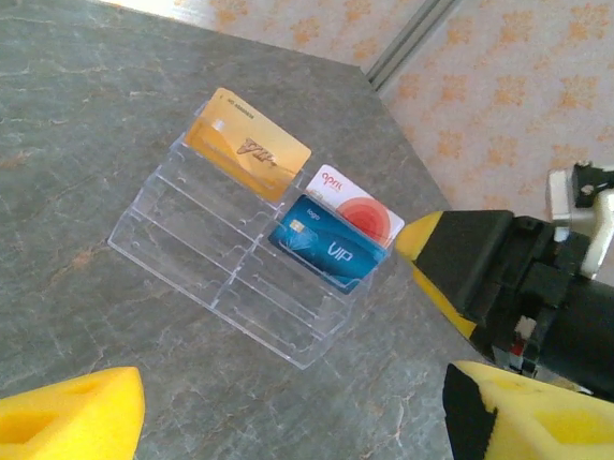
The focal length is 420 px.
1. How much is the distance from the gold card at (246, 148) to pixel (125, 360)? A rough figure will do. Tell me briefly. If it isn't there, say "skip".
Just about 19 cm.
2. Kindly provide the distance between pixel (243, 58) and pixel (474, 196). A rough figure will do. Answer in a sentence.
They're about 43 cm apart.
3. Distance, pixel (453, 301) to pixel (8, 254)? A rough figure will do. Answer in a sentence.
I get 29 cm.
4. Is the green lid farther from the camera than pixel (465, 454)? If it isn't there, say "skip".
skip
